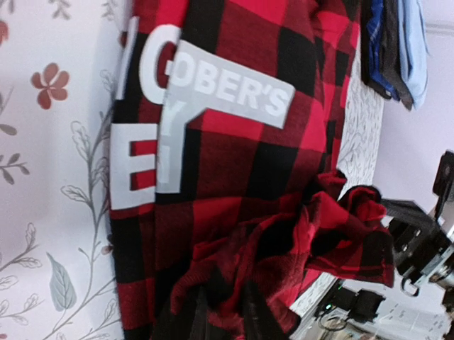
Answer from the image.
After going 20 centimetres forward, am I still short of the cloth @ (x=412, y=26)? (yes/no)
yes
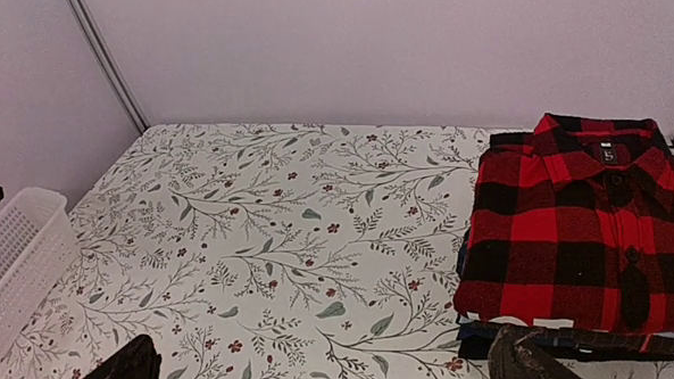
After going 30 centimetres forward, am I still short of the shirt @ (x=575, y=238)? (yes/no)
no
